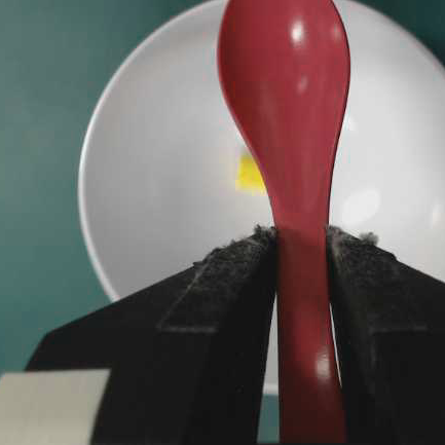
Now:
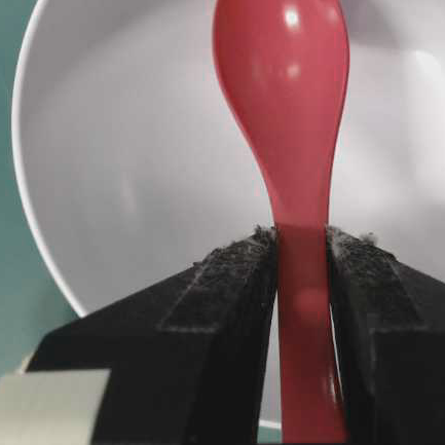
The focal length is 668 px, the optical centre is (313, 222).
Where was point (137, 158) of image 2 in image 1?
[156, 221]
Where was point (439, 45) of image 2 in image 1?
[365, 118]
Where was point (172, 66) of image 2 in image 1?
[178, 155]
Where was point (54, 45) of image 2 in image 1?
[97, 133]
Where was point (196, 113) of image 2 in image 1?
[199, 189]
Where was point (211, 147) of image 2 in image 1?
[211, 213]
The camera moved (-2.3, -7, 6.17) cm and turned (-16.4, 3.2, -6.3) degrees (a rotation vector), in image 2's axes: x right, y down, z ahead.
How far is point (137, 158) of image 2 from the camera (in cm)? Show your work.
In image 1: (156, 221)
Lens distortion: small
With the camera's turn undone = (156, 221) rotated by (16.4, -3.2, 6.3) degrees = (120, 2)
Shift in y = 2 - 158 = -156 px
Pixels from centre = 2 - 222 = -220 px
Depth = (focal length * move down - pixels from centre * move ahead) / shift = (668 * (-7) - (-220) * 6.17) / (-156) = (-4676 - (-1357.4)) / (-156) = -3318.6 / (-156) = 21.3 cm
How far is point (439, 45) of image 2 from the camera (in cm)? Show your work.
In image 1: (365, 118)
Lens distortion: small
With the camera's turn undone = (365, 118) rotated by (16.4, -3.2, 6.3) degrees = (354, -87)
Shift in y = -87 - 45 = -132 px
Pixels from centre = -87 - 222 = -309 px
Depth = (focal length * move down - pixels from centre * move ahead) / shift = (668 * (-7) - (-309) * 6.17) / (-132) = (-4676 - (-1906.53)) / (-132) = -2769.47 / (-132) = 21.0 cm
